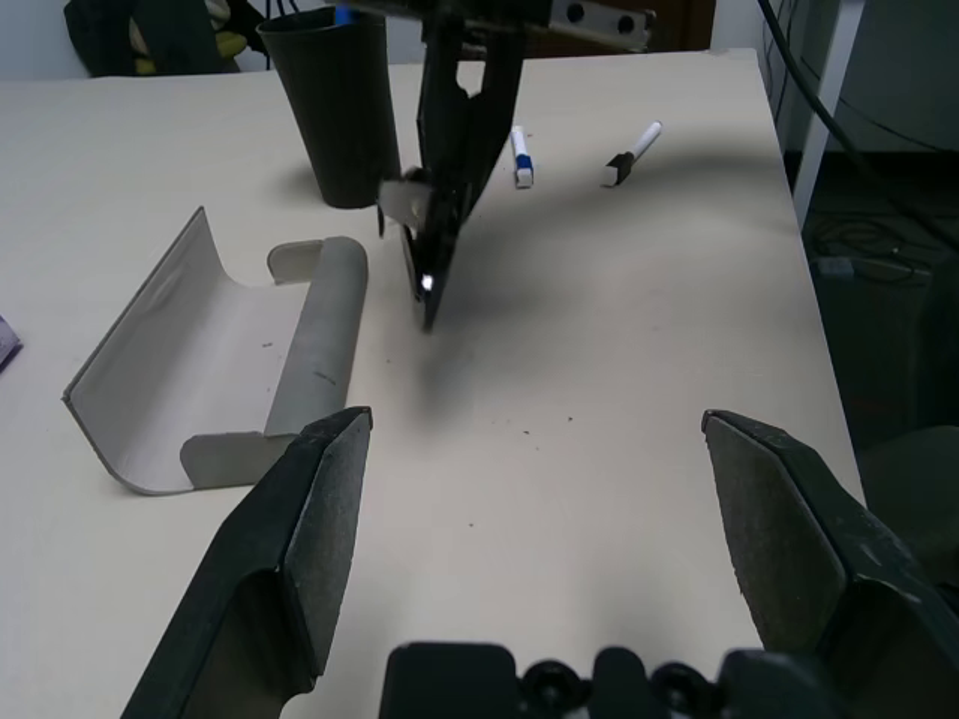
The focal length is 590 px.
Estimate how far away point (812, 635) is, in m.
0.07
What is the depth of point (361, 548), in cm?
19.7
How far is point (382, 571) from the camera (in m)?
0.19
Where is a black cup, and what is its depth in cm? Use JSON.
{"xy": [331, 66], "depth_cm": 34.2}
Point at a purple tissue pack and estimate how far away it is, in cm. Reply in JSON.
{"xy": [8, 337], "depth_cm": 30.6}
